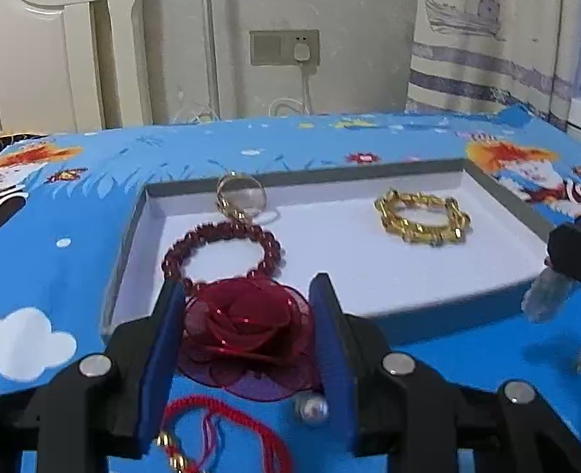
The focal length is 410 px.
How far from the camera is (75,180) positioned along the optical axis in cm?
39.2

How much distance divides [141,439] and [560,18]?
2.262 ft

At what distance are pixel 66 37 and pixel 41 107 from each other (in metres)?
0.20

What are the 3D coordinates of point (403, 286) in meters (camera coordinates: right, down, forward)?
(0.072, 0.033, 0.258)

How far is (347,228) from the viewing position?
0.32 metres

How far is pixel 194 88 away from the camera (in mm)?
974

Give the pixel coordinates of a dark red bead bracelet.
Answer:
(223, 251)

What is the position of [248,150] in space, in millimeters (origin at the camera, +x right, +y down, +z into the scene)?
(-48, -99, 468)

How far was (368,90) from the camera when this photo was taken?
1.03 metres

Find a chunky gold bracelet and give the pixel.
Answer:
[423,217]

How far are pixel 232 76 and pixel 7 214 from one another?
0.76 meters

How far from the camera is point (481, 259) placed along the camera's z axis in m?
0.28

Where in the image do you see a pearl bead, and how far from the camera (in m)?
(311,409), 0.175 m

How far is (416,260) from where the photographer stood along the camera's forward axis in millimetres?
280

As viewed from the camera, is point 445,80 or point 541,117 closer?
point 541,117

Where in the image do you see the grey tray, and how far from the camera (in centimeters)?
(129, 253), 24.8 centimeters

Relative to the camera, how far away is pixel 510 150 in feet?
1.56

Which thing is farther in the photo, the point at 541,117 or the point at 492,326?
the point at 541,117

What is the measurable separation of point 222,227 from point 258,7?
2.648 feet

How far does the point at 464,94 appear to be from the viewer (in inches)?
28.44
